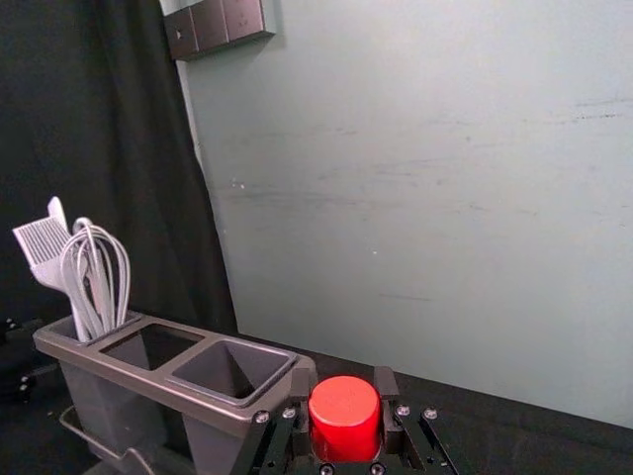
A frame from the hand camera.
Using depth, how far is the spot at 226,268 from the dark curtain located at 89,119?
45.5 centimeters
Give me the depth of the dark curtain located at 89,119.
77.8 centimeters
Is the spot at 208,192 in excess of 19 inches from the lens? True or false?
true
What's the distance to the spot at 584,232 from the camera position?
57.3 centimeters
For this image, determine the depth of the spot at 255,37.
74.3 centimeters
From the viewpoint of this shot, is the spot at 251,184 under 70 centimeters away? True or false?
false
